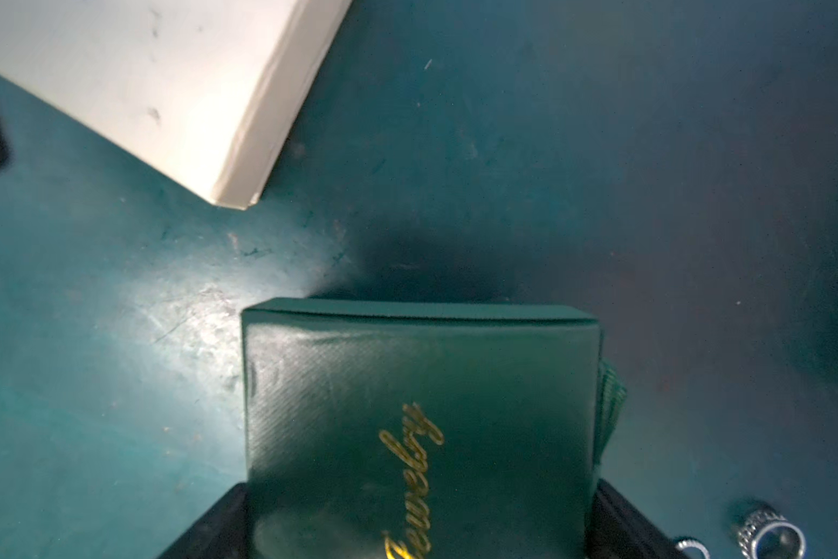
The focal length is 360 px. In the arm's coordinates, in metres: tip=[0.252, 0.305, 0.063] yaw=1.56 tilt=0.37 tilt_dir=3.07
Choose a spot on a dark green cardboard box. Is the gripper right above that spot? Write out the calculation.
Dark green cardboard box: pixel (419, 387)
Spot straight below the gripper: (428, 518)
Error right in the image ≈ -0.003 m
Error up in the image ≈ 0.036 m
Image right, in the arm's axes = (cos(yaw), sin(yaw)) = (cos(1.56), sin(1.56)) = (0.011, 1.000)
Image up, in the arm's axes = (-sin(yaw), cos(yaw)) = (-1.000, 0.011)
Move = error right * image right + error up * image up = -0.003 * (0.011, 1.000) + 0.036 * (-1.000, 0.011) = (-0.036, -0.003) m
Target = tip + move = (0.252, 0.305) + (-0.036, -0.003) = (0.216, 0.302) m
Distance to move = sqrt((-0.036)^2 + (-0.003)^2) = 0.036 m
Lined up (within 0.02 m)? 0.036 >= 0.02, so no
